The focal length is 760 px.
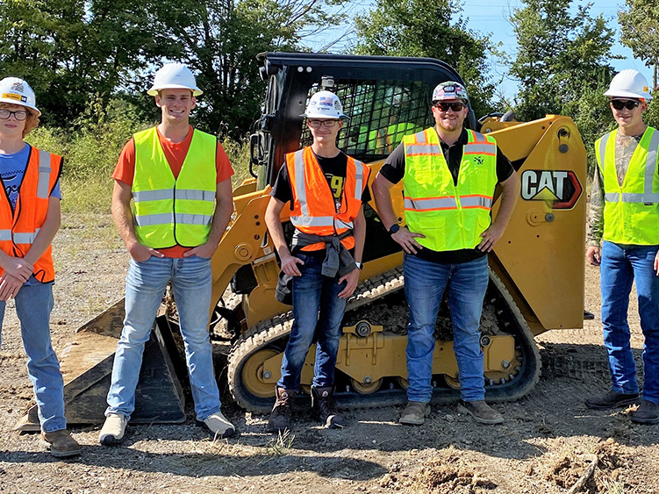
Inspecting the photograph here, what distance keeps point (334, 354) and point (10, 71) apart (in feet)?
69.6

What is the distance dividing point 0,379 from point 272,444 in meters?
2.36

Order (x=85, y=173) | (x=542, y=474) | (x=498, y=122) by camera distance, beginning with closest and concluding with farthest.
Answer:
(x=542, y=474), (x=498, y=122), (x=85, y=173)

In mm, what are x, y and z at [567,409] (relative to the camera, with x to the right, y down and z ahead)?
(1564, 1068, 4921)

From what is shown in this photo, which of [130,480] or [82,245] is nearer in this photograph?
[130,480]

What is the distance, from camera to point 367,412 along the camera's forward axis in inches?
193

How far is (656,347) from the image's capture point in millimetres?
4613

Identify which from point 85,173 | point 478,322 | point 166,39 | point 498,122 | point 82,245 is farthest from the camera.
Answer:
point 166,39

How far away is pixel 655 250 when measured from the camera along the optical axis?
4.49 metres

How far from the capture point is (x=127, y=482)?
3.88 meters

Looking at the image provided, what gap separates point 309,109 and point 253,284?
150cm

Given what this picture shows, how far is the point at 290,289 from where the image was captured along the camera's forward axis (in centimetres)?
447

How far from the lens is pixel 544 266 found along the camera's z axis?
5.13m

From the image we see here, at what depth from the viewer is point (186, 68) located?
4.18 metres

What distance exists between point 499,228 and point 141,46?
70.8 feet

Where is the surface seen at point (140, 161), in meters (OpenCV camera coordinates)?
(-1.00, -0.46, 4.10)

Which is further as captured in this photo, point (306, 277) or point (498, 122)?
point (498, 122)

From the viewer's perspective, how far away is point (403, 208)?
195 inches

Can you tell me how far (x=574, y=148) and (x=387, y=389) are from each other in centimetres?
205

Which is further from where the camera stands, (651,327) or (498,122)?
(498,122)

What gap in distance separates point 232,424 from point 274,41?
22275mm

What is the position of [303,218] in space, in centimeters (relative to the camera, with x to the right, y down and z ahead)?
(-15, -17, 437)

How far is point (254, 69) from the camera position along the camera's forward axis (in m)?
24.9
